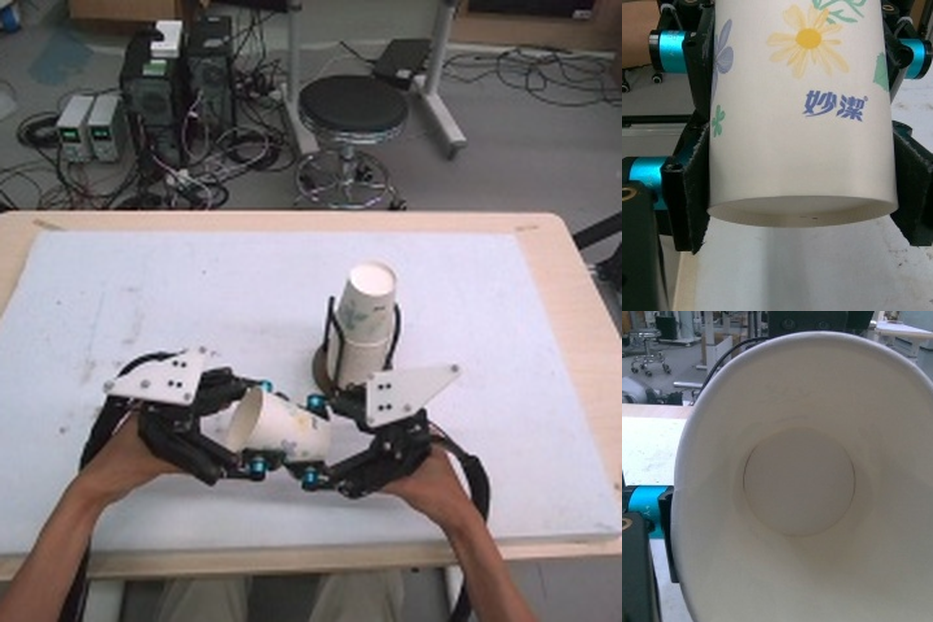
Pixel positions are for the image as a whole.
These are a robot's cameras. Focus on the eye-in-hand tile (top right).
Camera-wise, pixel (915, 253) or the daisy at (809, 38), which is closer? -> The daisy at (809, 38)
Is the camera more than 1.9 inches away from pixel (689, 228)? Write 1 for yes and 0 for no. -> 1
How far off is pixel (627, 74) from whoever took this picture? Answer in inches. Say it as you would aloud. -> Eighty-five inches
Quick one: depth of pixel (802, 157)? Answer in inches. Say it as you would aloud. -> Three inches
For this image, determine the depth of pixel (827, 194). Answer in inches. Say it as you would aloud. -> Three inches
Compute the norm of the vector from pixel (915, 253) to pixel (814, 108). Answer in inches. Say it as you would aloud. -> Seven inches
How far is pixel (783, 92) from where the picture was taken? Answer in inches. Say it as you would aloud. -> Three inches
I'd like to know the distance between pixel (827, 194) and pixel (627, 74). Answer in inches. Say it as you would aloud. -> Ninety-eight inches
